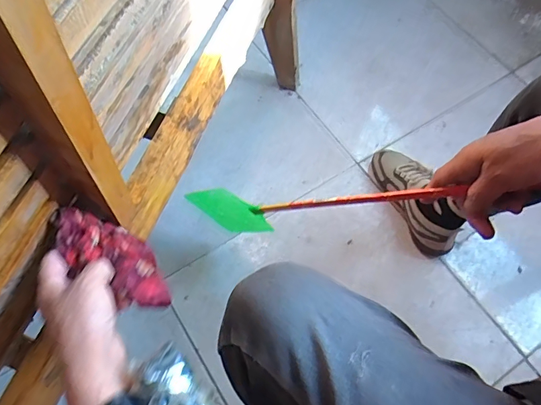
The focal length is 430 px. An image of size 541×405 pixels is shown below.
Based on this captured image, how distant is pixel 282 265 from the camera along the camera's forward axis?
0.419 metres

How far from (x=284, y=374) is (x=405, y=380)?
0.101 m

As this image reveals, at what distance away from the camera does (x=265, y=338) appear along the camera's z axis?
0.374 metres

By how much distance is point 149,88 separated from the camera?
55.9 centimetres

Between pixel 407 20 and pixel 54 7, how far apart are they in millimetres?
1040

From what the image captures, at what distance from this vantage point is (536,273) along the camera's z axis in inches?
33.99

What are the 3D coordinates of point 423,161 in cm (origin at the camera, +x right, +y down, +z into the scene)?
(35.1, -9.5, 99.1)

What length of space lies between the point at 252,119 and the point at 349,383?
2.441ft

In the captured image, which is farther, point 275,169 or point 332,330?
point 275,169

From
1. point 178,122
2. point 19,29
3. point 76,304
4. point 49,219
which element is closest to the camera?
point 19,29

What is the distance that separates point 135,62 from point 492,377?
0.782 m

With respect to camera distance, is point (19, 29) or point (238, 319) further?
point (238, 319)

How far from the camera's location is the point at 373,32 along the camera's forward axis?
1.166 meters

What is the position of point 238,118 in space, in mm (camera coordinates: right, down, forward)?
(-74, -196, 1005)

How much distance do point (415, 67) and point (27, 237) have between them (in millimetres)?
985

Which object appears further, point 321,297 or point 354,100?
point 354,100

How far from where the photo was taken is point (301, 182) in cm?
89.8

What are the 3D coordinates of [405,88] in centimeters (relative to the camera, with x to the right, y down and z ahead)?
(33.2, -28.3, 106.8)

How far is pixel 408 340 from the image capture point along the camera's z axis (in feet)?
1.355

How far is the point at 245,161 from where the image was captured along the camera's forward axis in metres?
0.926

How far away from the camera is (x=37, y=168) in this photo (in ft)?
1.287

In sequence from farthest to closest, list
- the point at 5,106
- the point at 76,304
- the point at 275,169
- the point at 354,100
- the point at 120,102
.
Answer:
1. the point at 354,100
2. the point at 275,169
3. the point at 120,102
4. the point at 76,304
5. the point at 5,106

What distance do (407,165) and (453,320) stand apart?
0.313 metres
